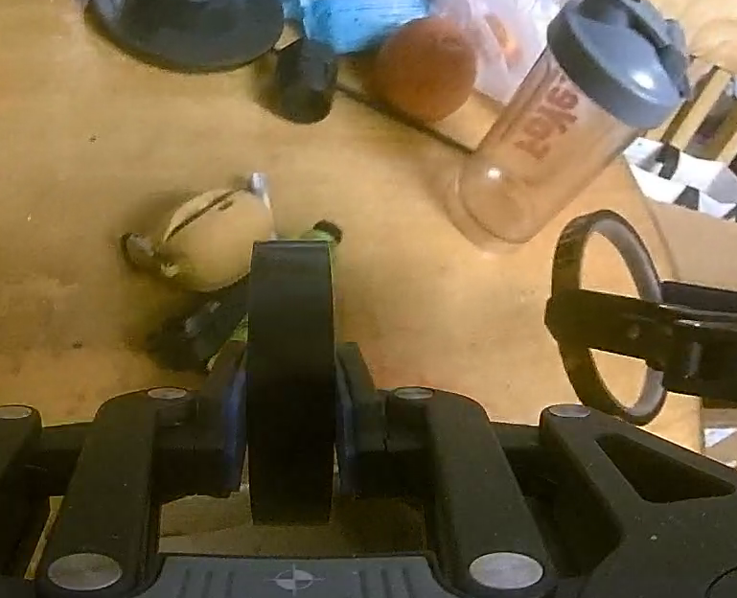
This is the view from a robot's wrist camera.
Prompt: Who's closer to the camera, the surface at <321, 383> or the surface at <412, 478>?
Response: The surface at <412, 478>.

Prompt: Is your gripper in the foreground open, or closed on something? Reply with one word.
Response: Closed

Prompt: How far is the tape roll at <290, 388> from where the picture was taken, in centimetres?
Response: 12.2 centimeters.

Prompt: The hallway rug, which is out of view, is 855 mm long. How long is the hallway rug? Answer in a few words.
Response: 855 mm

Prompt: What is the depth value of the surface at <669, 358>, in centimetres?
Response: 19.0 centimeters.

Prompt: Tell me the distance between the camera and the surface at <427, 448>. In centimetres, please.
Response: 9.3 centimeters.

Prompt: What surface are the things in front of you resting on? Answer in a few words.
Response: A light wooden table

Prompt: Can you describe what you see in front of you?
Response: I'm looking down at a wooden table, with a wide black band-like object between my gripper's fingers and a dark ring held by another black gripper or clamp on the right. On the table are a clear shaker bottle with a grey lid, a round orange-brown object, a small dark cylinder and a rounded yellowish object with a dark line across it. A dark round object and something bright blue are at the top edge.

